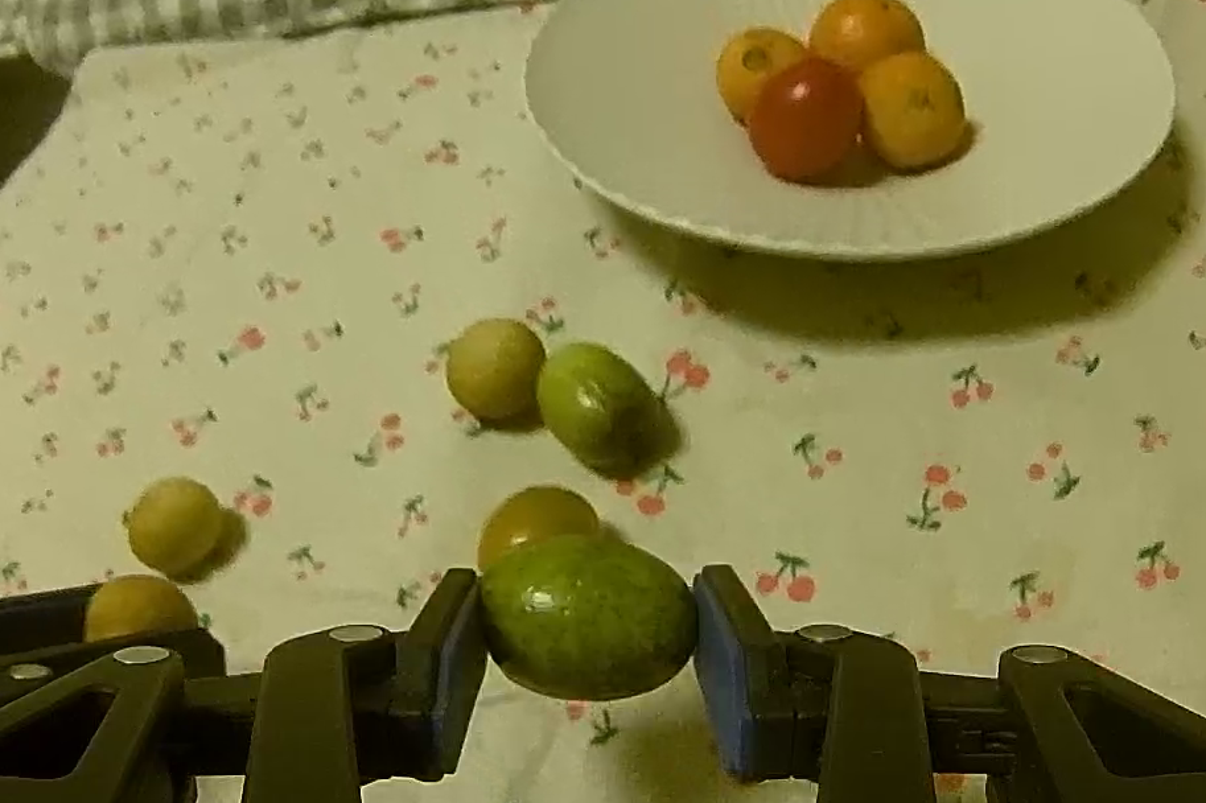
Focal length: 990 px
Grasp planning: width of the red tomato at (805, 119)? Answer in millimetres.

34 millimeters.

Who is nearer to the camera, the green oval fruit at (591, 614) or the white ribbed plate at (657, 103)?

The green oval fruit.

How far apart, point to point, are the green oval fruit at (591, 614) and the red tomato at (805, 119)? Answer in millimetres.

197 millimeters.

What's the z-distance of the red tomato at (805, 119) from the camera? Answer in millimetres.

281 millimeters.

